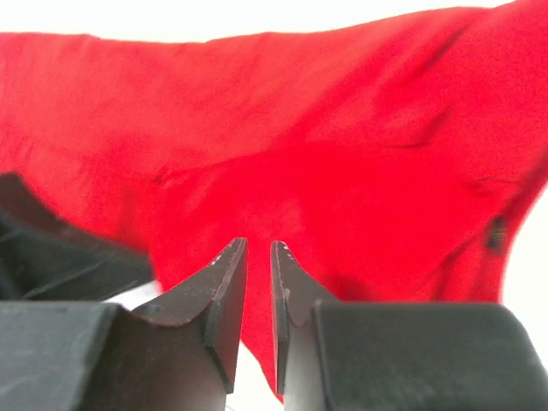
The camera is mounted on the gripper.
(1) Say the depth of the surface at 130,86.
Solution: About 31.8 cm
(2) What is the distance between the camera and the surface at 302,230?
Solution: About 21.7 cm
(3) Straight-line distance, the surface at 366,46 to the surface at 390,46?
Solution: About 1.4 cm
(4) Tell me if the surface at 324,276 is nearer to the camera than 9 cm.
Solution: Nope
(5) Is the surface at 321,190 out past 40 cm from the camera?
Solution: Nope
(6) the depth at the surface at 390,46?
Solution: About 18.8 cm
